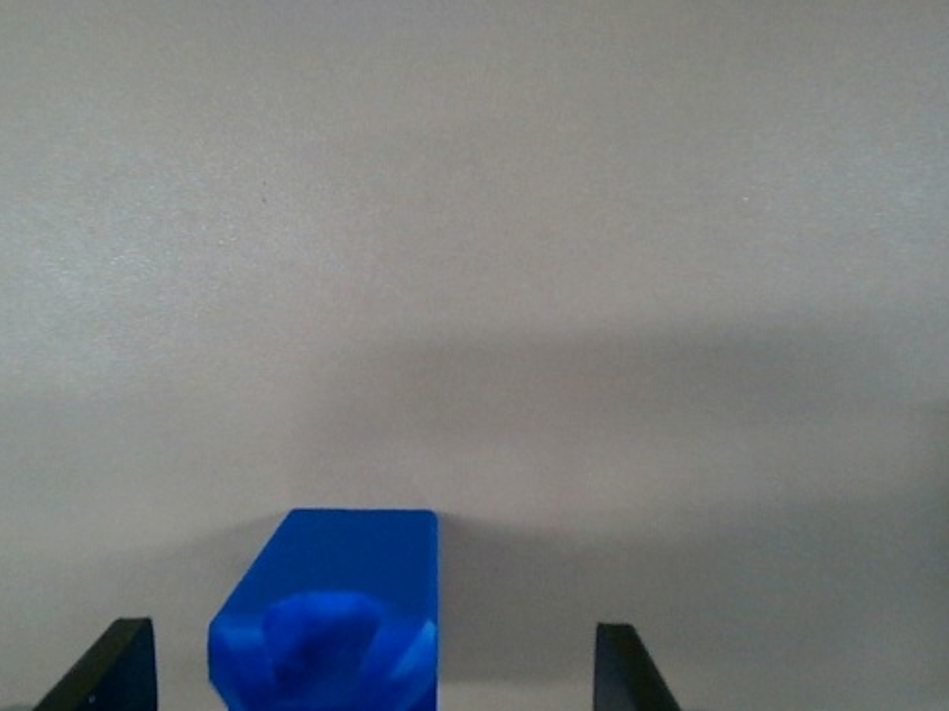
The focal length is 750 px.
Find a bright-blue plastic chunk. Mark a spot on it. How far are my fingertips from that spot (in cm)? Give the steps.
Where the fingertips would meet: at (387, 622), depth ≈ 15.5 cm
Bright-blue plastic chunk: at (324, 636), depth ≈ 14.8 cm
Ahead = object depth - fingertip depth = 14.8 - 15.5 = -0.7 cm
Right of the fingertips ≈ -1.2 cm
Down from the fingertips ≈ 0.1 cm
Straight-line distance = √(ahead² + right² + down²) = √((-0.7)² + (-1.2)² + 0.1²) = 1.4 cm
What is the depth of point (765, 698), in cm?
22.5
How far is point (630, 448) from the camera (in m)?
0.219
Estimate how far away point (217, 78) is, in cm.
21.1
